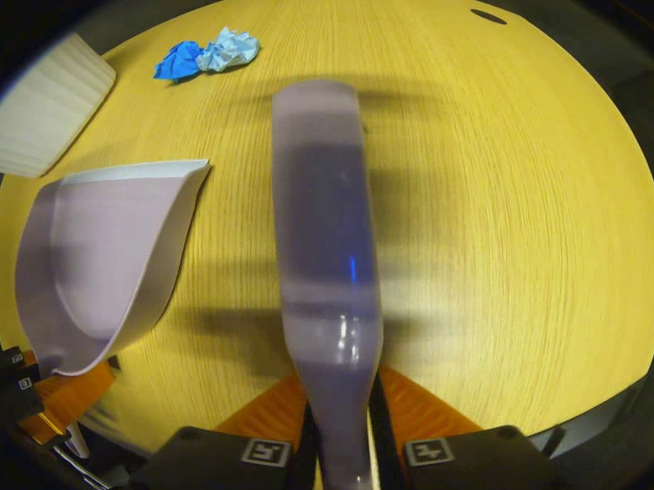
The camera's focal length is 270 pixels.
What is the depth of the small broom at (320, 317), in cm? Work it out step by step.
Real span ≈ 3.4 cm
Edge pixels: (282, 321), (380, 311)
Apparent span = √((380 - 282)² + (321 - 311)²) = 99 px
Distance = focal length · real span / apparent span = 270 · 3.4 / 99 = 9.3 cm
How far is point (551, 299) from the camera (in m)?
0.129
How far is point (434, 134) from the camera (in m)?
0.129
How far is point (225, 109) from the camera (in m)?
0.133
